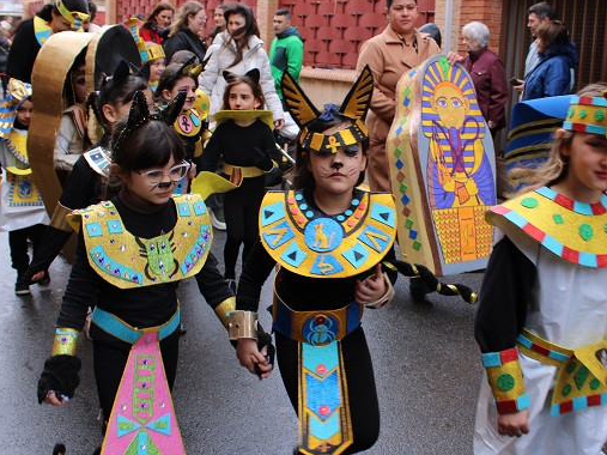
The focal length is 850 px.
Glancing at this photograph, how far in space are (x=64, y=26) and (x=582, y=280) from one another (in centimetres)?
521

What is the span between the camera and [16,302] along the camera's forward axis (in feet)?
20.4

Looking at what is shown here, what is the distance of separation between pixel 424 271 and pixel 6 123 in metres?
4.16

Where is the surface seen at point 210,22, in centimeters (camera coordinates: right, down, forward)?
(-227, -502, 2103)

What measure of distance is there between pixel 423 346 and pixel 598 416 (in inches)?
101

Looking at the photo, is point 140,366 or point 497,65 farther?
point 497,65

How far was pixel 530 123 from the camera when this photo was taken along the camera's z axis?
367 centimetres

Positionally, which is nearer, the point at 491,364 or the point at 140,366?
the point at 491,364

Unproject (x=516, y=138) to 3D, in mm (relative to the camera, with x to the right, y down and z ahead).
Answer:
(943, -395, 3731)

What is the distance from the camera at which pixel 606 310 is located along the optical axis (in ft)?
8.67

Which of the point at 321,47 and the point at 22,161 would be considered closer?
the point at 22,161

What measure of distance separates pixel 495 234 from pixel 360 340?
10.4 ft

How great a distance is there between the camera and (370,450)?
3.90 metres

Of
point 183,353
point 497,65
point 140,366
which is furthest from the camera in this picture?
point 497,65

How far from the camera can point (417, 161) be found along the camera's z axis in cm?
549

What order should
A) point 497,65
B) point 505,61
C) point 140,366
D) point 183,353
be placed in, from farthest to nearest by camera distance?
1. point 505,61
2. point 497,65
3. point 183,353
4. point 140,366

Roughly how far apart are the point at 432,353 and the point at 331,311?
7.20 ft

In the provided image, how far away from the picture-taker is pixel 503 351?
2.57 metres

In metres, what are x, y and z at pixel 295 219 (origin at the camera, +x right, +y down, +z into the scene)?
(-0.03, -0.03, 3.06)

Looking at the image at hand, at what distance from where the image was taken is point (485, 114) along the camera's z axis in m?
8.10

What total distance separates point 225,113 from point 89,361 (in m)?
1.87

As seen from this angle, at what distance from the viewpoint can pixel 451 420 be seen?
4171 millimetres

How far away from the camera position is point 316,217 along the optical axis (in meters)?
3.07
